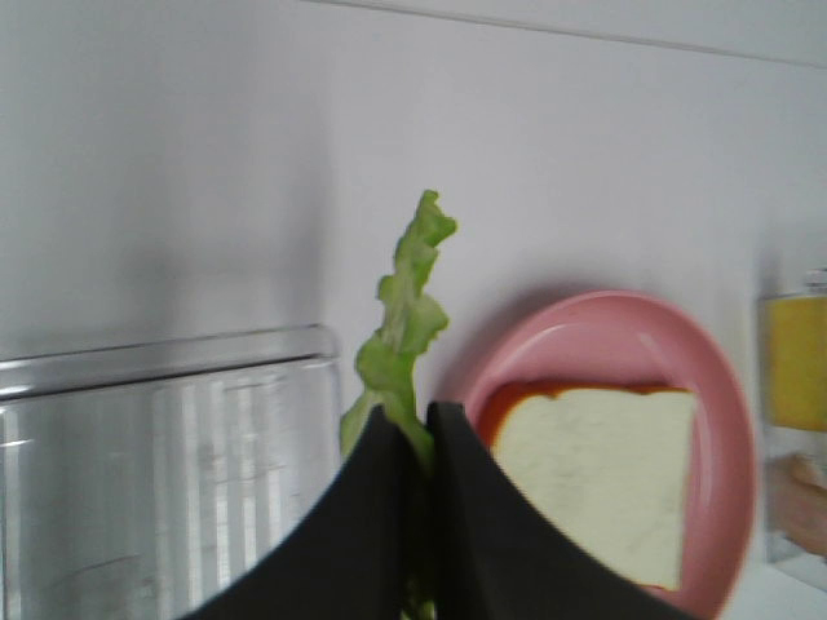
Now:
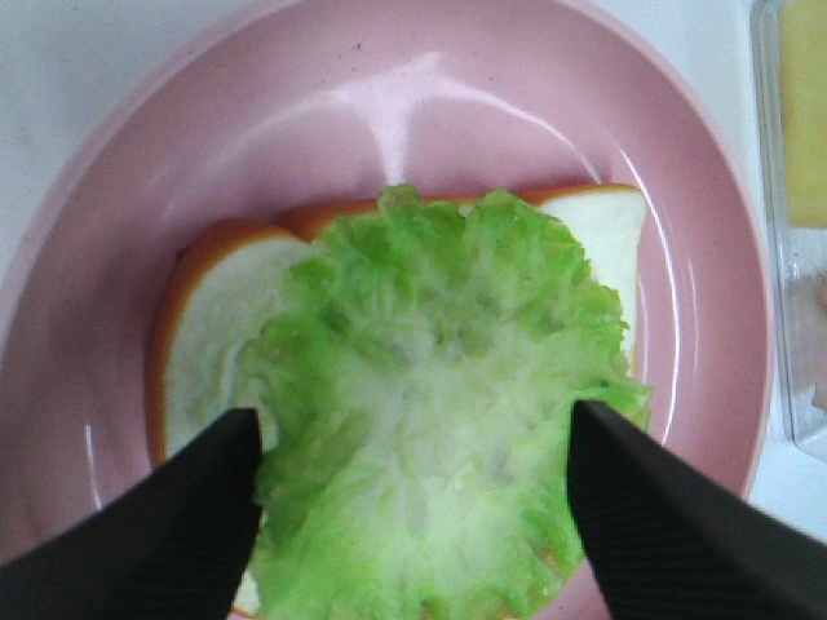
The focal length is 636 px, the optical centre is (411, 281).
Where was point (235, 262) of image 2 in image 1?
[521, 403]
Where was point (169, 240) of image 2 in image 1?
[487, 389]
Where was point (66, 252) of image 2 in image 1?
[466, 390]
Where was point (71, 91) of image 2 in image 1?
[457, 322]
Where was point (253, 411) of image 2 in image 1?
on the gripper
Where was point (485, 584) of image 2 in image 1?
hidden
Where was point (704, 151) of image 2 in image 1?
[722, 380]
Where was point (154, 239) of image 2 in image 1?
[483, 388]
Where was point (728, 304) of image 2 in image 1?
[734, 462]
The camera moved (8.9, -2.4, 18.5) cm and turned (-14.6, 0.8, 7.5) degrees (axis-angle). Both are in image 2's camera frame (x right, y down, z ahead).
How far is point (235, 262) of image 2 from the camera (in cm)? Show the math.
In image 1: (521, 403)
Lens distortion: small
With the camera's turn undone = (521, 403) rotated by (14.6, -0.8, -7.5) degrees = (515, 225)
Disparity in x = 515 - 235 = 280 px
Pixels from centre = 515 - 411 = 104 px
Depth = (focal length · move right - pixels from centre · move ahead) / disparity = (636 · 8.9 - 104 · 18.5) / 280 = (5660.4 - 1924) / 280 = 3736.4 / 280 = 13.3 cm
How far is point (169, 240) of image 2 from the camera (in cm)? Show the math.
In image 1: (487, 389)
Lens distortion: small
With the camera's turn undone = (487, 389) rotated by (14.6, -0.8, -7.5) degrees = (480, 216)
Disparity in x = 480 - 169 = 311 px
Pixels from centre = 480 - 411 = 69 px
Depth = (focal length · move right - pixels from centre · move ahead) / disparity = (636 · 8.9 - 69 · 18.5) / 311 = (5660.4 - 1276.5) / 311 = 4383.9 / 311 = 14.1 cm
